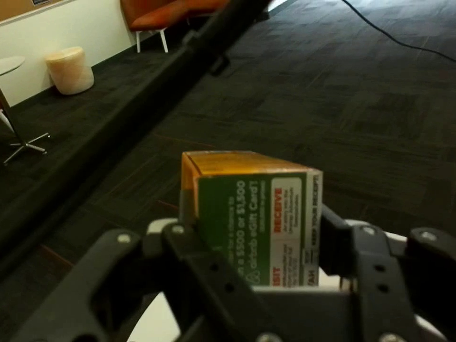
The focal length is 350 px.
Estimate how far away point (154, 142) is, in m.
2.75
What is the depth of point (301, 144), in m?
2.25
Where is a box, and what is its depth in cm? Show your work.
Pixel: (258, 191)
Edges: (196, 216), (319, 220)
Size in pixels = sqrt((319 - 196)^2 + (220 - 216)^2) = 123 px
Physical size: about 4.9 cm
Depth = focal length * physical size / size in pixels = 350 * 4.9 / 123 = 13.9 cm
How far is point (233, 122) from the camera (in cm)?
271.6
